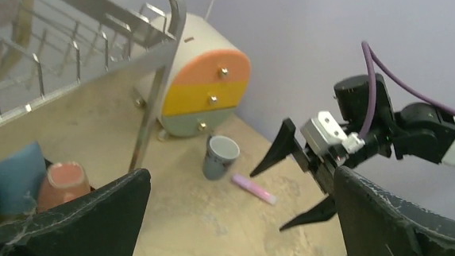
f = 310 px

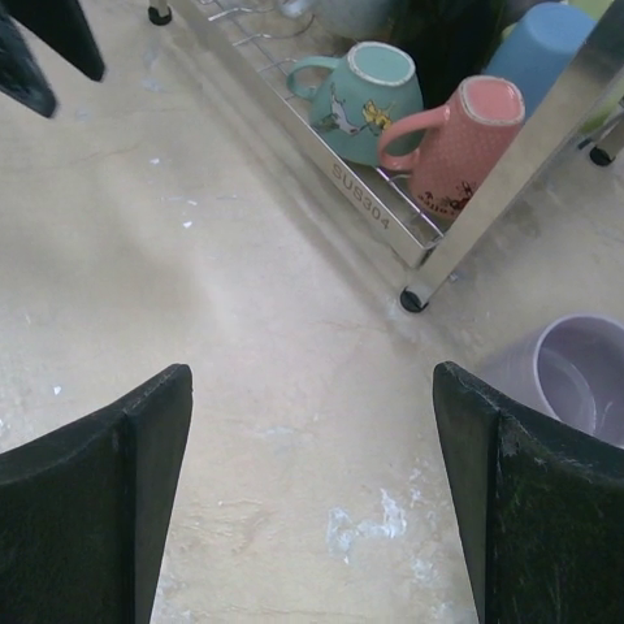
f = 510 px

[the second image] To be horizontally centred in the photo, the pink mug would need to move left.
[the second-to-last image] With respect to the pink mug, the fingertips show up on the right side of the frame.
